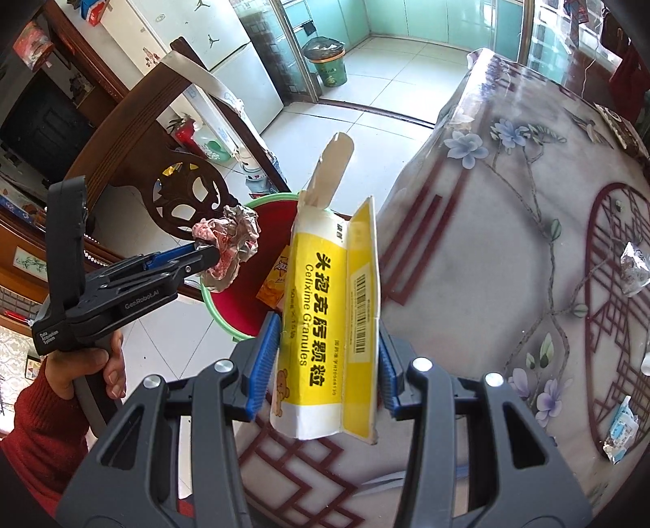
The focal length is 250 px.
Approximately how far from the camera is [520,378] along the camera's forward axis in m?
0.153

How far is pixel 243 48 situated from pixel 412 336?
5.317 feet

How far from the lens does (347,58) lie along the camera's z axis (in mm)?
1705

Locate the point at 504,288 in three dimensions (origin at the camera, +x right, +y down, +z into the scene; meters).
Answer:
(0.169, 0.032, 0.188)

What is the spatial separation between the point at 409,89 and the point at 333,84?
1.814ft

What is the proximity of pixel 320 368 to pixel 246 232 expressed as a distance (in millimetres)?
171

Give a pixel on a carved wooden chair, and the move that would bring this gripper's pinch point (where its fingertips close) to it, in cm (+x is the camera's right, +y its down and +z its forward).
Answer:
[134, 122], offset (-32.1, -26.0, 15.7)

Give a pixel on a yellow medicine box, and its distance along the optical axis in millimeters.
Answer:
[325, 325], 108 millimeters

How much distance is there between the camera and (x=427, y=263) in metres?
0.219

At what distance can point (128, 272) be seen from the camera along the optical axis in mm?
174

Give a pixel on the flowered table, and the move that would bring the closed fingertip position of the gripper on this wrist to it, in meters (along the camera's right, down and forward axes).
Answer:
[508,244], offset (0.184, -0.047, 0.072)

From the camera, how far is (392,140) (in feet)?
3.978

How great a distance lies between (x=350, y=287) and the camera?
0.375 ft

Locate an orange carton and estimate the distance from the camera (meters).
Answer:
[276,284], 0.498 meters

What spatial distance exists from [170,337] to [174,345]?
0.050 metres

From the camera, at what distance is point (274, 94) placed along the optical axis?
1.430 metres

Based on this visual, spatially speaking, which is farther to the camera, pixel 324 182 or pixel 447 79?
pixel 447 79

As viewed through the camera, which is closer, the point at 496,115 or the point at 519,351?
the point at 519,351

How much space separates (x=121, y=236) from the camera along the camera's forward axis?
5.351ft

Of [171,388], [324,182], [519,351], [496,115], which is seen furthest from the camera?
[496,115]

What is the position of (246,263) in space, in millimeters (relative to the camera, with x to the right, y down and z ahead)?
(-152, 17, 479)

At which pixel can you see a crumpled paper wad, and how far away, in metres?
[230,244], 0.229 metres
